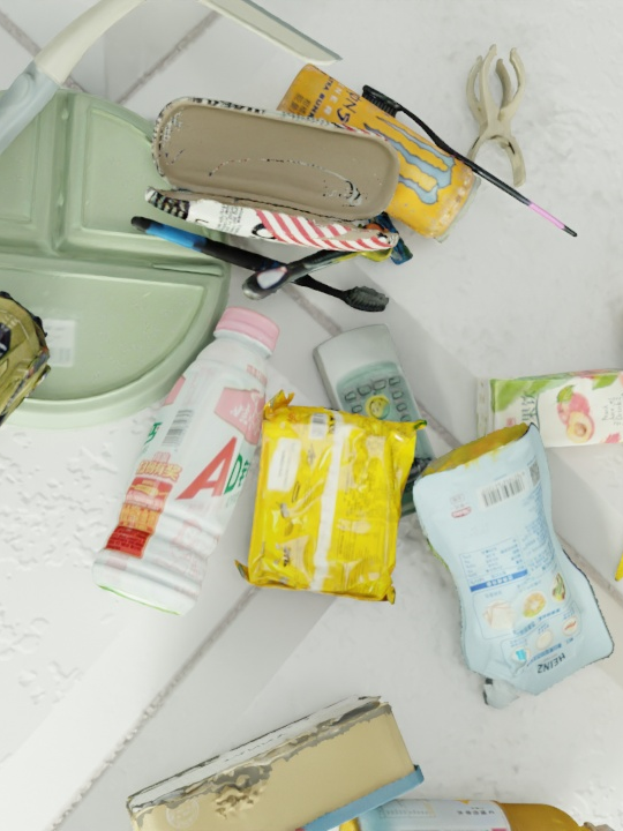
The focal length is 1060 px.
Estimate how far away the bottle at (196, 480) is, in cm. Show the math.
Endpoints: (260, 313), (137, 601)
Real size ≈ 20.0 cm
Apparent size = √((260 − 137)² + (601 − 313)²) = 313 px
Distance = focal length × real size / apparent size = 1060 × 20.0 / 313 = 67.7 cm
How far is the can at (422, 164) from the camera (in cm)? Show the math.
Endpoints: (287, 89), (460, 214)
Real size ≈ 14.9 cm
Apparent size = √((460 − 287)² + (214 − 89)²) = 213 px
Distance = focal length × real size / apparent size = 1060 × 14.9 / 213 = 74.2 cm
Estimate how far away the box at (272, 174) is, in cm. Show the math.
Endpoints: (151, 153), (392, 198)
Real size ≈ 15.6 cm
Apparent size = √((392 − 151)² + (198 − 153)²) = 245 px
Distance = focal length × real size / apparent size = 1060 × 15.6 / 245 = 67.5 cm
